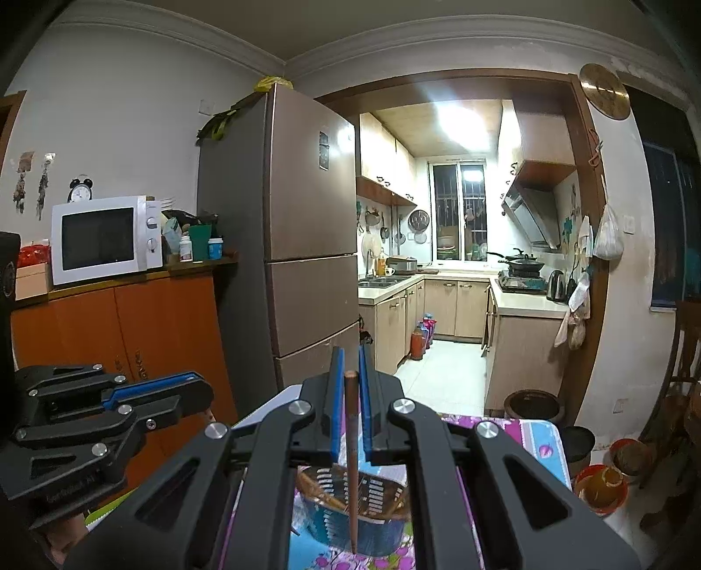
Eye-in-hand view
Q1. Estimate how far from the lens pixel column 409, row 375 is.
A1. Around 230 cm.

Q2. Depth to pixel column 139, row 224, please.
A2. I'd estimate 60 cm.

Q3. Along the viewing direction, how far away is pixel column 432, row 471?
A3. Estimated at 5 cm.

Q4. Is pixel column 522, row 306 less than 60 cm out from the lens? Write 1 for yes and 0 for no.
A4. 0

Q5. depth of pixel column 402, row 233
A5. Pixel column 402, row 233 sits about 347 cm away.

